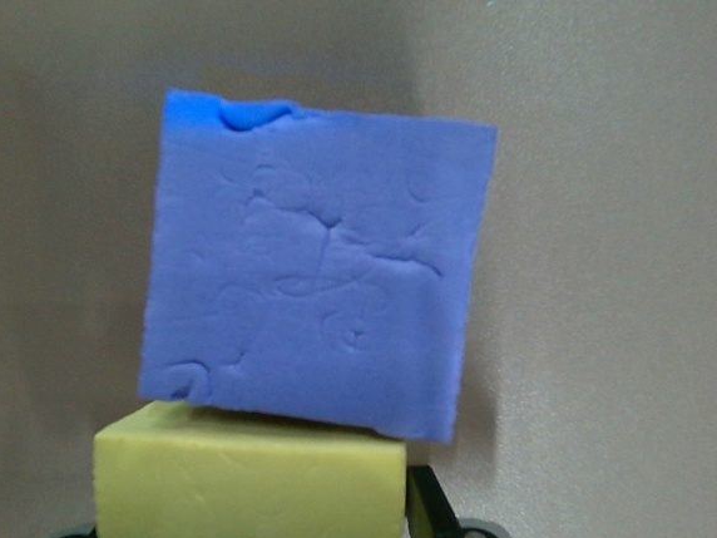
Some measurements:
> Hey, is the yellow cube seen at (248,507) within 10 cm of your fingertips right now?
yes
